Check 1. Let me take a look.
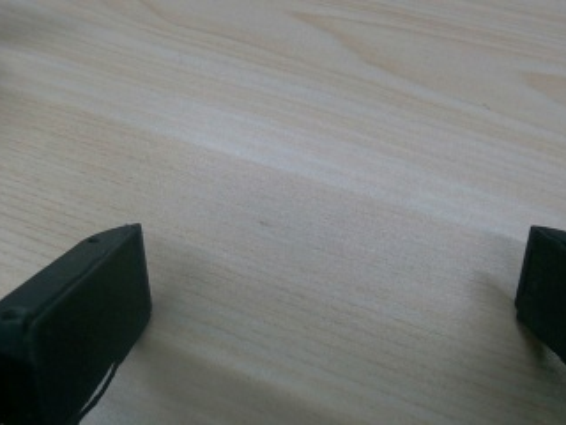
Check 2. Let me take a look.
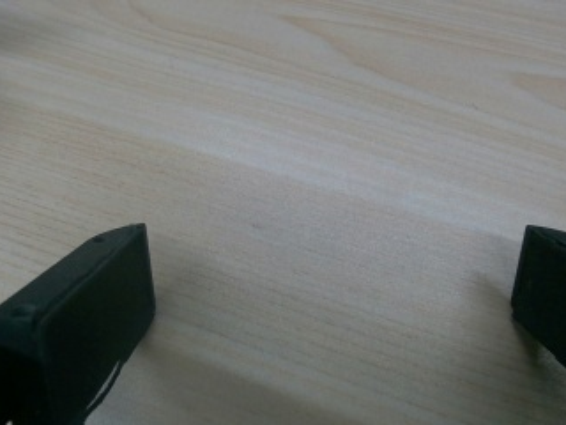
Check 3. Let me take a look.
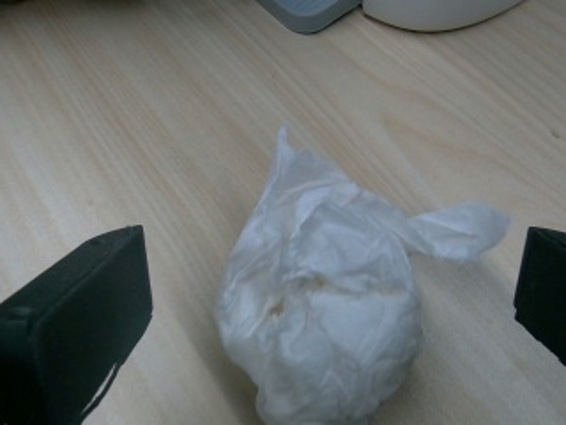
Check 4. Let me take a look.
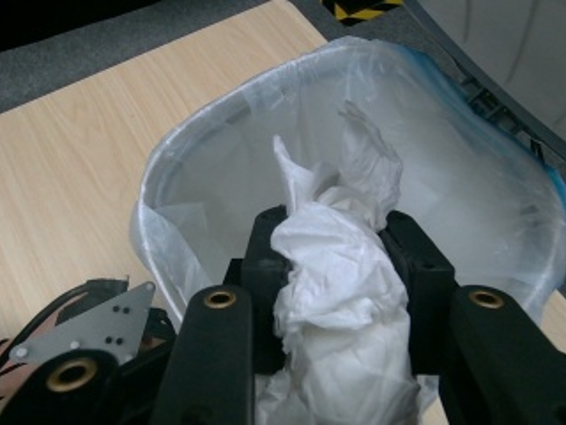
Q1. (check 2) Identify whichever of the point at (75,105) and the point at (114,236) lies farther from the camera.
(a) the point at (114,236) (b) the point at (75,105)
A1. (b) the point at (75,105)

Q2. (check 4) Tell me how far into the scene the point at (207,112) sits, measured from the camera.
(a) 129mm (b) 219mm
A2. (b) 219mm

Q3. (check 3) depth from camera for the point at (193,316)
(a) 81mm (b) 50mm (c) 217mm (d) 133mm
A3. (d) 133mm

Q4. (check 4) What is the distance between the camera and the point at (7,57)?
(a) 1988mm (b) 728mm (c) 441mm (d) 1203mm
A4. (d) 1203mm

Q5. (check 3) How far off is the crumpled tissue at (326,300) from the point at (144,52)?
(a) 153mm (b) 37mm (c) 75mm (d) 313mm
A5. (a) 153mm

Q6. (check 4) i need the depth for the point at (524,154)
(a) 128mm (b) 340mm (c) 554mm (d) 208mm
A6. (d) 208mm

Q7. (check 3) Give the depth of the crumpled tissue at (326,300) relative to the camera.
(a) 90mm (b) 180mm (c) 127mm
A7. (a) 90mm

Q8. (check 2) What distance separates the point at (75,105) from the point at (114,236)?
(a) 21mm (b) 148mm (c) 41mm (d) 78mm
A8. (d) 78mm

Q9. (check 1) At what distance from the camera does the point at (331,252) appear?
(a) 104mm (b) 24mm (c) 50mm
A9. (a) 104mm

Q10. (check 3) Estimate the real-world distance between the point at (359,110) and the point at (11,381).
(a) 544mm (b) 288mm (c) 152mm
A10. (c) 152mm

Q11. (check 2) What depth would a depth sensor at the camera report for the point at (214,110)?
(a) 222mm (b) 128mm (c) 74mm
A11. (b) 128mm

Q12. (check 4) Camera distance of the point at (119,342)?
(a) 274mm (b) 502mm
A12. (a) 274mm

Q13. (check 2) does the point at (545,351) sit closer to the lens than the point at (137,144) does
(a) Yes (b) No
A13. (a) Yes

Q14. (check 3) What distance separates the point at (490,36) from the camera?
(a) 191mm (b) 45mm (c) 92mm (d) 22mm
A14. (a) 191mm

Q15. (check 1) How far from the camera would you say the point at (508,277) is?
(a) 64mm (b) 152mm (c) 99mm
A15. (c) 99mm

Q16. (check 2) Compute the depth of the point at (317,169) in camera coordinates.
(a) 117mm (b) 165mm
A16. (a) 117mm

